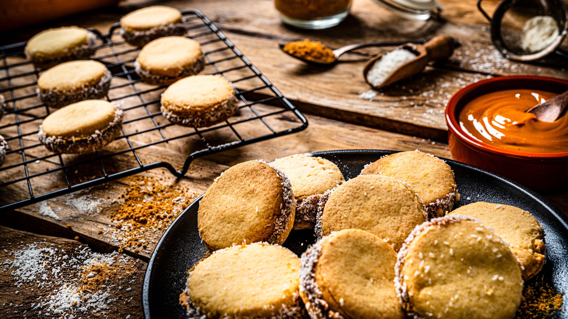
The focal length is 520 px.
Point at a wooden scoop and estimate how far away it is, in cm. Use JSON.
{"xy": [416, 63], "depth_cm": 44.8}
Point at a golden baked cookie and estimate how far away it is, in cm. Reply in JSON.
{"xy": [372, 209], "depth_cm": 28.4}
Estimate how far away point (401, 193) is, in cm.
28.6
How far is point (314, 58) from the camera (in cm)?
49.2
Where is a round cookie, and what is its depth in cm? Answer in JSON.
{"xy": [245, 284], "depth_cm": 26.1}
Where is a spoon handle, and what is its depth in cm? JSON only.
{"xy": [374, 44], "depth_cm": 50.1}
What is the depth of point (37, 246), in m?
0.34
